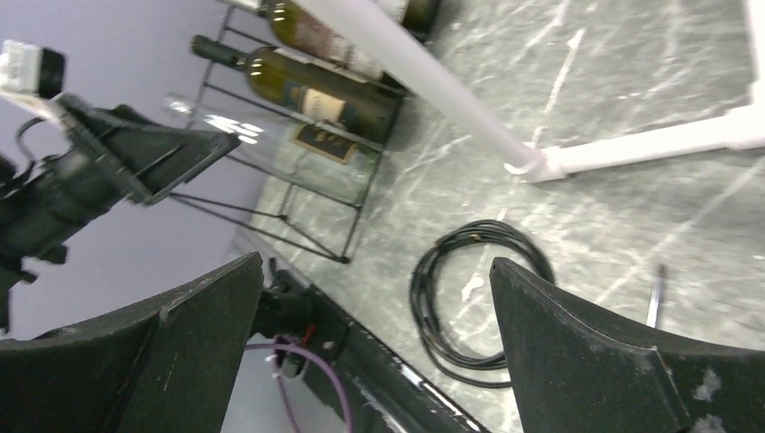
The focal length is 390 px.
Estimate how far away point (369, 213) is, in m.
0.578
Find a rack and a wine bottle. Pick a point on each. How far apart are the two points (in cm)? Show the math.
Rack: pixel (341, 254), depth ≈ 59.9 cm
Wine bottle: pixel (299, 83), depth ≈ 51.2 cm
Difference across the image ≈ 23.8 cm
Depth difference = 59.9 - 51.2 = 8.7 cm
Straight-line distance = √(difference across the image² + depth difference²) = √(23.8² + 8.7²) = 25.3 cm
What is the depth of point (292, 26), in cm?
51.7
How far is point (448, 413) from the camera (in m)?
0.429
